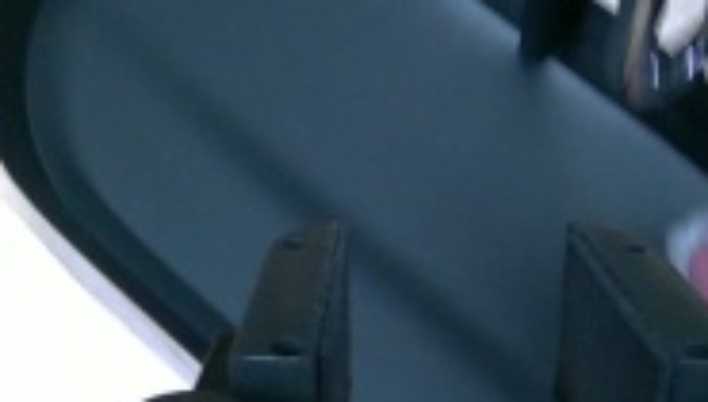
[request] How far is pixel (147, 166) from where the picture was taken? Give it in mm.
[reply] Pixel (147, 166) sits about 281 millimetres away.
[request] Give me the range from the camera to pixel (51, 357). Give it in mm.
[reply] It's 272 millimetres away.
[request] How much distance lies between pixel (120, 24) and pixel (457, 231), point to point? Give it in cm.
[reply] About 13.6 centimetres, straight-line.
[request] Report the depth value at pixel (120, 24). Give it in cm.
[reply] It's about 29.3 centimetres away.
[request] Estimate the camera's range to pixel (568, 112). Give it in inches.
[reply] 10.4 inches from the camera.
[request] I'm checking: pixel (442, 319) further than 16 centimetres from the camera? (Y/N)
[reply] Y.
